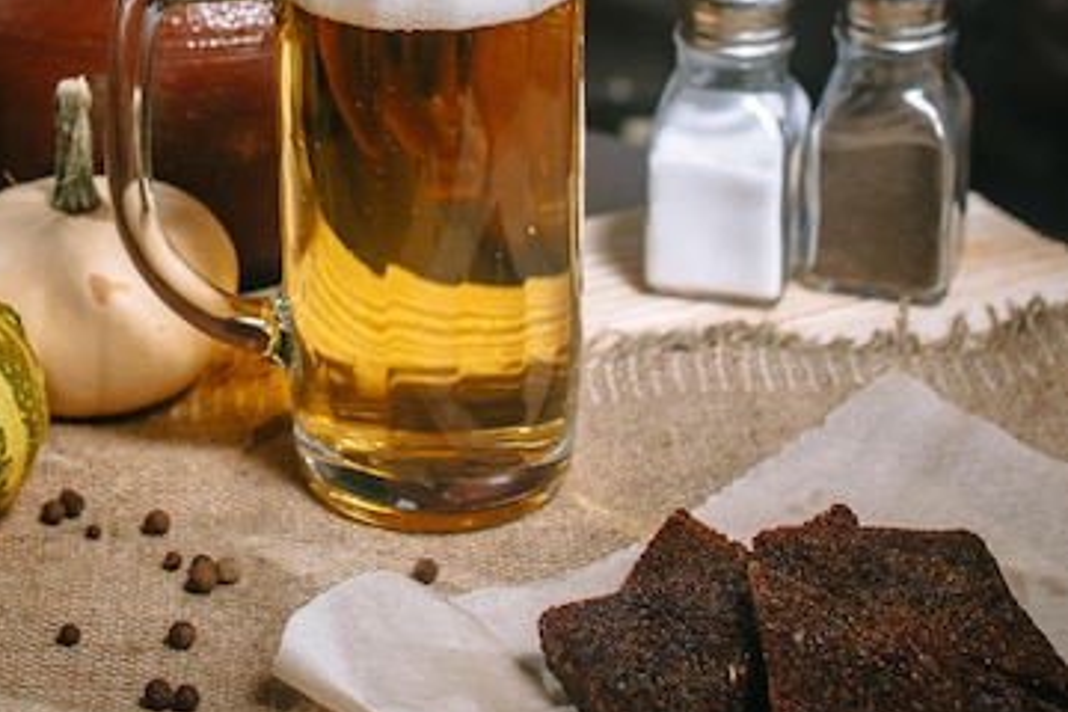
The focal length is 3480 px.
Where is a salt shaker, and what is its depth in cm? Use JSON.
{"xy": [891, 134], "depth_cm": 100.0}
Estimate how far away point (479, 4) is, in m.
0.862
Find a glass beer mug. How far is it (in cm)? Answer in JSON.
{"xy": [404, 146], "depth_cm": 87.1}
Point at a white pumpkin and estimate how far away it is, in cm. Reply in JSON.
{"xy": [90, 277], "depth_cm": 93.9}
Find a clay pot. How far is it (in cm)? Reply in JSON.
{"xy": [54, 25], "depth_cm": 97.5}
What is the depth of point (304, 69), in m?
0.880
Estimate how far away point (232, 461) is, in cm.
94.1
